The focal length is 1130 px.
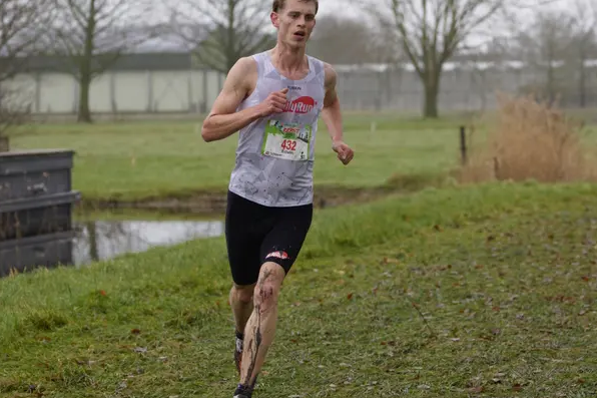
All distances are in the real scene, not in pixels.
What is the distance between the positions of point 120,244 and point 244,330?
10.8 metres

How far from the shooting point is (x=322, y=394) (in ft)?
21.3

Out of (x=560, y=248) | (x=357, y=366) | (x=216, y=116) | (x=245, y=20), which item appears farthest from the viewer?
(x=245, y=20)

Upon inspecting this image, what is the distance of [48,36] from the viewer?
45354 millimetres

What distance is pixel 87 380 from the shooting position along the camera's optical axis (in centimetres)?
697

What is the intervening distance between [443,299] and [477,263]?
2.23 m

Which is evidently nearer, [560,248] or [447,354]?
[447,354]

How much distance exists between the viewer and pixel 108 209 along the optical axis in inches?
867

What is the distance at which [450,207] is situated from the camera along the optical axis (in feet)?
56.3

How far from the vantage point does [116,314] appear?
9.15 meters

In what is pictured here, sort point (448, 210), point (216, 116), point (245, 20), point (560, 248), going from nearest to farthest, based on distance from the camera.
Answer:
point (216, 116)
point (560, 248)
point (448, 210)
point (245, 20)

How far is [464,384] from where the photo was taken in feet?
21.7

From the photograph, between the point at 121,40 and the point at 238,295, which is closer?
the point at 238,295

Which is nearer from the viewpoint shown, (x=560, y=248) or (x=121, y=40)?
(x=560, y=248)

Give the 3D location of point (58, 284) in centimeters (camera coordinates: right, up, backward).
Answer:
(-227, -81, -1064)

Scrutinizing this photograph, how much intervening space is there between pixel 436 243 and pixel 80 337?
20.6 feet

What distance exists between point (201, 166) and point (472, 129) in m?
8.46

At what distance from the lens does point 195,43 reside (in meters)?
51.2

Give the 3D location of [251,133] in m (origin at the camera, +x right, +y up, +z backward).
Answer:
(-0.25, 0.35, -6.00)

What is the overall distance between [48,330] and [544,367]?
375 cm

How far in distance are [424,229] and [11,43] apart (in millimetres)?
12631

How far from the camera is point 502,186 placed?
19460 mm

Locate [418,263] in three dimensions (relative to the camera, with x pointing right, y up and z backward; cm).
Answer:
(127, -68, -1203)
